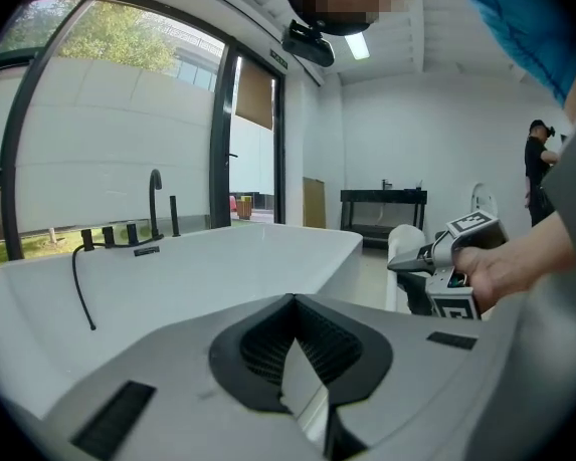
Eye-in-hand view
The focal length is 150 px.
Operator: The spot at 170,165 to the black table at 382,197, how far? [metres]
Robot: Approximately 2.093 m.
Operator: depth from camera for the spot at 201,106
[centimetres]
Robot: Approximately 100.9 cm.
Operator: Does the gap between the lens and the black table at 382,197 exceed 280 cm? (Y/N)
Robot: N.
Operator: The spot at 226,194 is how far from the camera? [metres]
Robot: Approximately 1.359 m.
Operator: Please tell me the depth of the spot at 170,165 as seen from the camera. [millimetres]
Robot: Approximately 953 mm.
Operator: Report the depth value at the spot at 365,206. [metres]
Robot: Approximately 2.118 m.
